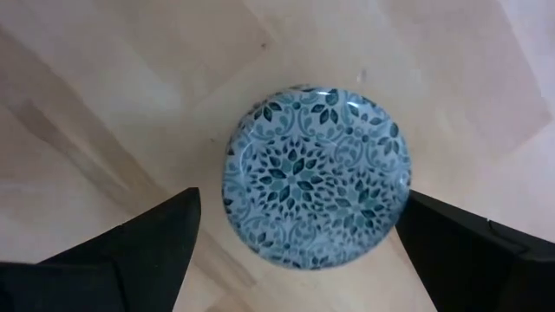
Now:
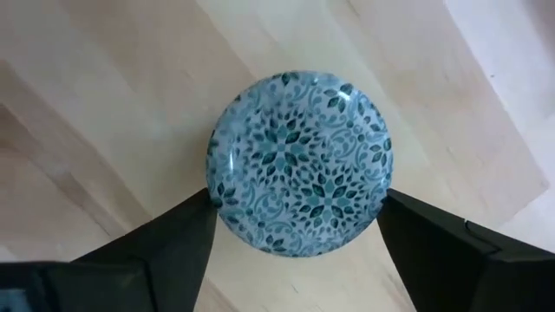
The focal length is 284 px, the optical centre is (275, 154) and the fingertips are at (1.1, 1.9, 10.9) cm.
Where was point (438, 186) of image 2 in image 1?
[439, 121]
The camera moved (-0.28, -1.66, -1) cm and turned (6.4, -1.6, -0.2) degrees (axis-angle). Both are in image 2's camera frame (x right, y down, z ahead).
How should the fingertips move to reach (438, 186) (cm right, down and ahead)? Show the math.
Same point in image 1: (439, 121)
Lens distortion: small
Corrected for the turn = (439, 121) rotated by (-6.4, 1.6, 0.2) degrees = (449, 153)
Parallax in y = 153 - 186 = -33 px
Pixels from centre = 153 - 154 = -1 px
Depth = (focal length * move down - pixels from centre * move ahead) / parallax = (284 * (-1.66) - (-1) * (-1)) / (-33) = (-471.44 - 1) / (-33) = -472.44 / (-33) = 14.3 cm
Right of the camera = (x - centre x) * depth / focal length = (438 - 275) * 14.3 / 284 = 8.2 cm
Down from the camera = (y - centre y) * depth / focal length = (186 - 154) * 14.3 / 284 = 1.6 cm
Offset = (right, down, depth) - fingertips = (8.2, 1.6, 14.3) - (1.1, 1.9, 10.9) = (7.1, -0.3, 3.4) cm
Would the fingertips close on that exact spot? no
